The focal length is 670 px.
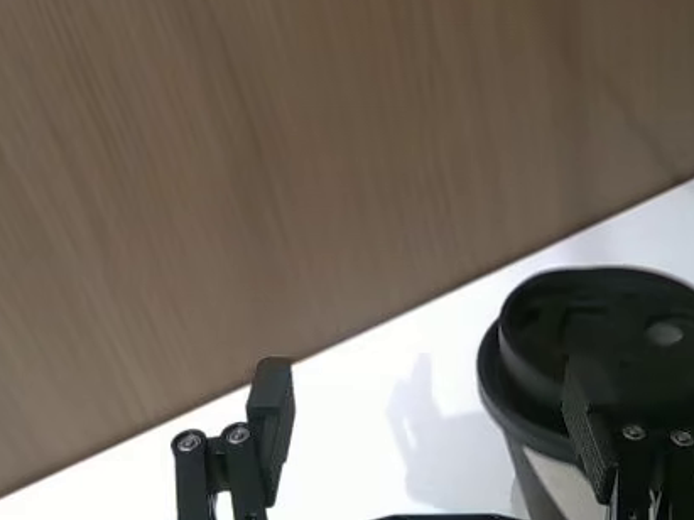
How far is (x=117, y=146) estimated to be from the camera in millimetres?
332

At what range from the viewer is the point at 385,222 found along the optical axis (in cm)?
41.4

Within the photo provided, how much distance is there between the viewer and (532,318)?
223 mm

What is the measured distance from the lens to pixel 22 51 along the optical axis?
0.299 metres

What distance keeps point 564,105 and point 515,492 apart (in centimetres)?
23.9

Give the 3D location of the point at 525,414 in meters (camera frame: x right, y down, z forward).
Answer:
(0.056, 0.048, 0.204)

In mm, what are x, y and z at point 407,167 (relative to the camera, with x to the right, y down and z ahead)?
(37, -55, 397)

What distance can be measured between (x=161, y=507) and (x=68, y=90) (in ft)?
0.738

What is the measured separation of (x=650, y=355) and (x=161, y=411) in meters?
0.318

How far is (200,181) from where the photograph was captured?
1.166ft

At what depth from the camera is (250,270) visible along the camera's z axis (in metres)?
0.396

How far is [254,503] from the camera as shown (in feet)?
0.429

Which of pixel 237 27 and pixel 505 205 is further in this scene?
pixel 505 205

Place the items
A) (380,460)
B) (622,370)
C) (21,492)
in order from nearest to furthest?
(622,370) < (380,460) < (21,492)

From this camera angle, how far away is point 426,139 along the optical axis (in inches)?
15.39

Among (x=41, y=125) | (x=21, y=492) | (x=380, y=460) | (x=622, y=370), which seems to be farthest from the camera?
(x=21, y=492)

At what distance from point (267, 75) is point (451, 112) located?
0.367 ft

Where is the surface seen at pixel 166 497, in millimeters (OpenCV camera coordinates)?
(-100, 133, 384)

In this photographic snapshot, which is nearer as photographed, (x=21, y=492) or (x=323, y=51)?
(x=323, y=51)

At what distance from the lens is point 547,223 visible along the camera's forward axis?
476 mm

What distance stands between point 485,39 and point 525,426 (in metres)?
0.242

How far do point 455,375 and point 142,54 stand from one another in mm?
248

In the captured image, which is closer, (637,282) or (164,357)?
(637,282)
